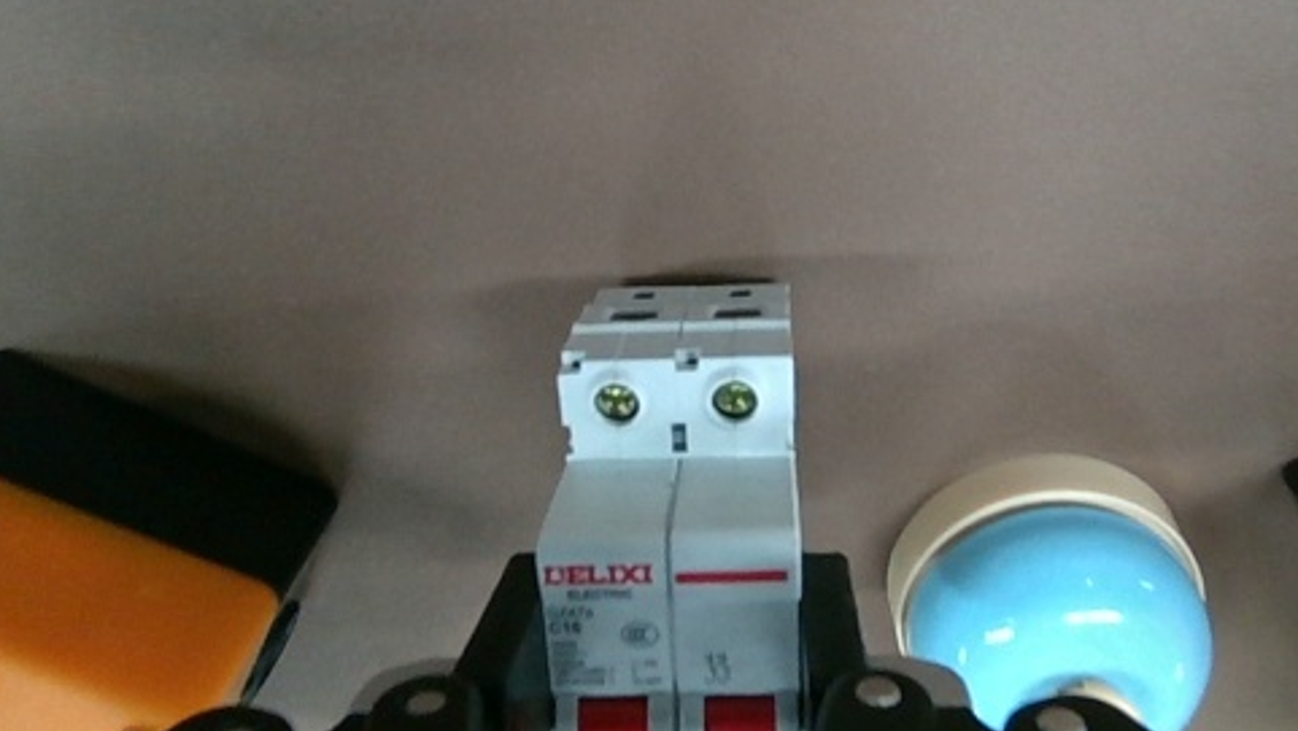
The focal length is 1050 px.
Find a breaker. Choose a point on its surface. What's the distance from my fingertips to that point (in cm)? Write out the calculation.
Where the fingertips would meet: at (677, 608), depth: about 16.4 cm
Breaker: at (670, 532), depth: about 14.3 cm
Forward = object depth - fingertip depth = 14.3 - 16.4 = -2.1 cm
Right of the fingertips: about 0.1 cm
Down from the fingertips: about -1.8 cm
Straight-line distance = sqrt(forward^2 + right^2 + down^2) = sqrt((-2.1)^2 + 0.1^2 + (-1.8)^2) = 2.8 cm
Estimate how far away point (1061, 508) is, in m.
0.202
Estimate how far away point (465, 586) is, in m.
0.232
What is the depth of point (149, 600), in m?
0.179
